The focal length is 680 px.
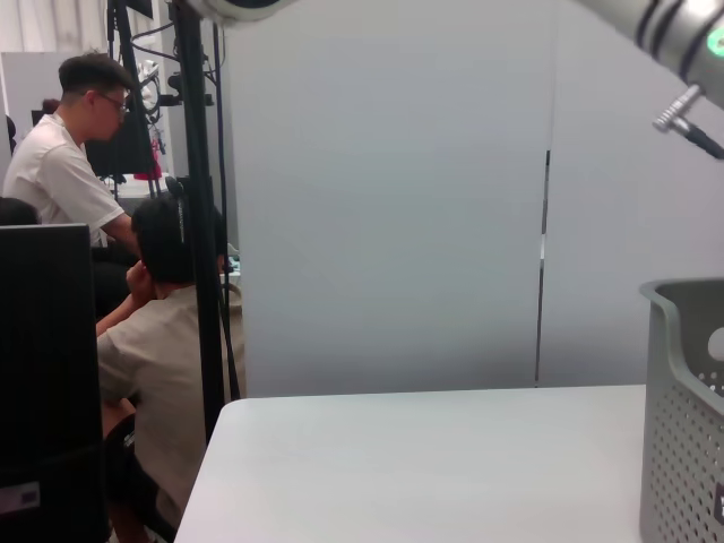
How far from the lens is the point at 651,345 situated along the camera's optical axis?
1.544 feet

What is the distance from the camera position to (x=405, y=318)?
0.892m

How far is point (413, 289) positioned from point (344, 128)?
220 mm

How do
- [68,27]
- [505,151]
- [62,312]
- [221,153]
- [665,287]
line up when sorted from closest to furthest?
[665,287] → [62,312] → [505,151] → [221,153] → [68,27]

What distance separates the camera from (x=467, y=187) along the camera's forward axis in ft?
2.782

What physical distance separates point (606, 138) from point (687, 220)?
5.48 inches

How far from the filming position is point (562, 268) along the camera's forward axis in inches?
34.19

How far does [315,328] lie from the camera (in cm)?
89.8

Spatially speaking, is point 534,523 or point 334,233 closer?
point 534,523

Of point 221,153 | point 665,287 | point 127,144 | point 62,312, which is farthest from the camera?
point 127,144

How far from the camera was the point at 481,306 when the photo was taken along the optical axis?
34.93 inches

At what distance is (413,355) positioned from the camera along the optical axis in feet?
2.967

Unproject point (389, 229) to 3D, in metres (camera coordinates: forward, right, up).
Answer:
(0.864, 0.026, 0.057)

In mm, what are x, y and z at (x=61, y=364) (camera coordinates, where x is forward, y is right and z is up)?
(623, -277, -81)

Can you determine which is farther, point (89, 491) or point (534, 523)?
point (89, 491)

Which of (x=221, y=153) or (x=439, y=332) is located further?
(x=221, y=153)

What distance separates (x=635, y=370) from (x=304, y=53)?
579 mm

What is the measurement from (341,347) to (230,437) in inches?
9.64

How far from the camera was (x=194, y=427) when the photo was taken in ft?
4.339

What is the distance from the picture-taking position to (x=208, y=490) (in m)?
0.597

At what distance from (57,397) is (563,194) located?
0.602 metres

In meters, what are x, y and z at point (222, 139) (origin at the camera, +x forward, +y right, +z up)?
(1.123, -0.239, 0.220)

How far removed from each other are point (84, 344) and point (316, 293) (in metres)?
0.324
